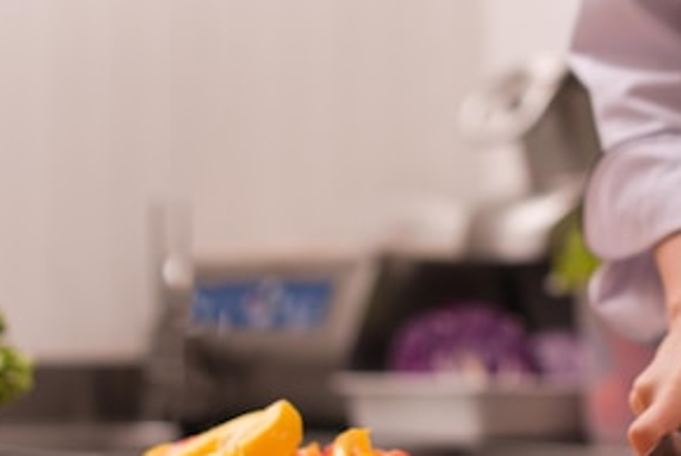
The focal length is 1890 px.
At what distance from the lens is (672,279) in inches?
50.4

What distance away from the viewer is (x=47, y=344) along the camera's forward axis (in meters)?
2.84

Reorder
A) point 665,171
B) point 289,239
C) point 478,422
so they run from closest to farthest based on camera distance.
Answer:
1. point 665,171
2. point 478,422
3. point 289,239

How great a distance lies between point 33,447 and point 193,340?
0.50 m

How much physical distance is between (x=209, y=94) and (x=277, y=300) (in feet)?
1.14

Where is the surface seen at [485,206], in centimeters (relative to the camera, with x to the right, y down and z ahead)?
(24, -3, 307)

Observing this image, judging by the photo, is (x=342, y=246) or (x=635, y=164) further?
(x=342, y=246)

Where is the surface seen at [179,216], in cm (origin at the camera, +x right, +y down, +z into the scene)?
(-25, -2, 295)

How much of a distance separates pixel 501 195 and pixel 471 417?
0.70 meters

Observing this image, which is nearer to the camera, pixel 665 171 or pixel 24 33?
pixel 665 171

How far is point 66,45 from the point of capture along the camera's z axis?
2.84 metres

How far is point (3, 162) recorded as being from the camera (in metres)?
2.77

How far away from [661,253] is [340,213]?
74.7 inches

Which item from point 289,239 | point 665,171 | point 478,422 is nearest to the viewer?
point 665,171

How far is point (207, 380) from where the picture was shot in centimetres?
296

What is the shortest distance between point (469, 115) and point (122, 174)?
1.76ft

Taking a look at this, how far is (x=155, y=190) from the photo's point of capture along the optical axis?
294 cm

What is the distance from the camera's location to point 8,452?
2254mm

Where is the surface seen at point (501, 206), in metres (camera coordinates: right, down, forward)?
(0.26, -0.03, 3.04)

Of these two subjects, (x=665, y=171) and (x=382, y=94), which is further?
(x=382, y=94)

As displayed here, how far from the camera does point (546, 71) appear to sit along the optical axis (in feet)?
9.20

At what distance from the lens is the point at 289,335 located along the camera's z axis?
2.92m

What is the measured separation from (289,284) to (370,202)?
36cm
